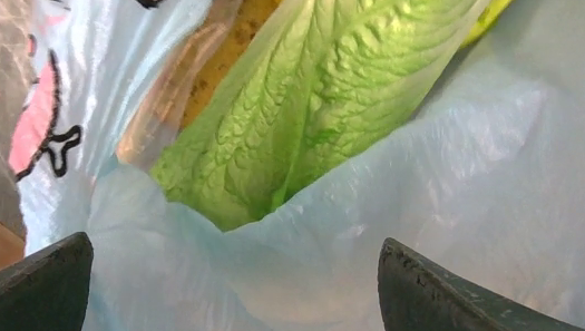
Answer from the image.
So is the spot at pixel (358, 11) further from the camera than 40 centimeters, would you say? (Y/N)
N.
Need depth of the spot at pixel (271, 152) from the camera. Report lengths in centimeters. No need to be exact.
The camera is 20 centimeters from the spot at pixel (271, 152).
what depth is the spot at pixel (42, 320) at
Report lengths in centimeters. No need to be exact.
Approximately 11 centimeters.
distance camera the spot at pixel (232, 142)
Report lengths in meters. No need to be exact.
Its depth is about 0.20 meters.
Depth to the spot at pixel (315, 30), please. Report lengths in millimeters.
The depth is 198 millimeters.
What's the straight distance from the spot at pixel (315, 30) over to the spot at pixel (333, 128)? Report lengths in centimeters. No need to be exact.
4 centimeters or so.
